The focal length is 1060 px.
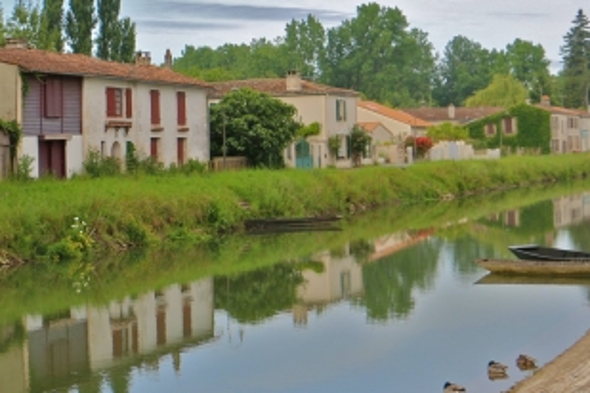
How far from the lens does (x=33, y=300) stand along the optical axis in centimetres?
2373

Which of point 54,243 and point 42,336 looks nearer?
point 42,336

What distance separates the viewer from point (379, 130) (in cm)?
7356

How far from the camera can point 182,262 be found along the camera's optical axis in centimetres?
3069

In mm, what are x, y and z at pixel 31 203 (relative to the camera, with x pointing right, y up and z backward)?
(-7534, -212, -29905)

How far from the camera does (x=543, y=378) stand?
15.4m

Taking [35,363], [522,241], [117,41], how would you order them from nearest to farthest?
[35,363]
[522,241]
[117,41]

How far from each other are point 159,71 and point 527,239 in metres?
18.4

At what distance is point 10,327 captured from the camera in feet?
68.4

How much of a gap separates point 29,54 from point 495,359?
27.3 meters

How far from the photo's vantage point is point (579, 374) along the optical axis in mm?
13142

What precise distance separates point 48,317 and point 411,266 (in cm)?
1217

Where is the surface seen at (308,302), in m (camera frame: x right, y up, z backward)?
(0.27, -2.39, -24.53)

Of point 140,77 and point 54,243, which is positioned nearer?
point 54,243

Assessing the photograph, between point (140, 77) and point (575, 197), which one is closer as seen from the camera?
point (140, 77)

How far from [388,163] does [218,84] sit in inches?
516

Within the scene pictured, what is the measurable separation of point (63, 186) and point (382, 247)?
34.9 ft

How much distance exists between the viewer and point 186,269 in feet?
95.8

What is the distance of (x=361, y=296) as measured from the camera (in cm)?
2524

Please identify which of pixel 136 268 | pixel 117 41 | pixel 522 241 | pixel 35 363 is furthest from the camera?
pixel 117 41

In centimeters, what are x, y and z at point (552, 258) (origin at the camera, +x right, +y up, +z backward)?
(649, -154, -2835)

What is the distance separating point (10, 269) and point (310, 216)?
1689 cm

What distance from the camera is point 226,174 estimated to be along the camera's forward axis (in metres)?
42.5
